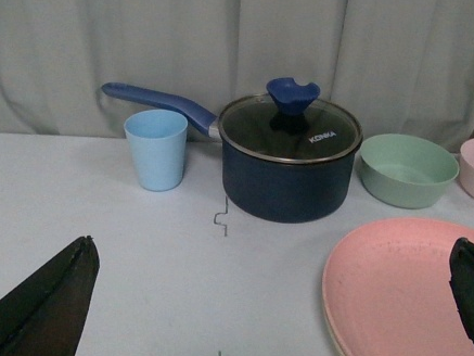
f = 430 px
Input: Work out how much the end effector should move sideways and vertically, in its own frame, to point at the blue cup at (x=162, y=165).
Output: Left: 3.3 in, then down: 8.3 in.
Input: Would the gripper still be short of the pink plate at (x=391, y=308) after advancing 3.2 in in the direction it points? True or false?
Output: true
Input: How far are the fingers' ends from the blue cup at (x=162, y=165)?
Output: Roughly 17.0 in.
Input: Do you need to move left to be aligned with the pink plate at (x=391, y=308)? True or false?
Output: false
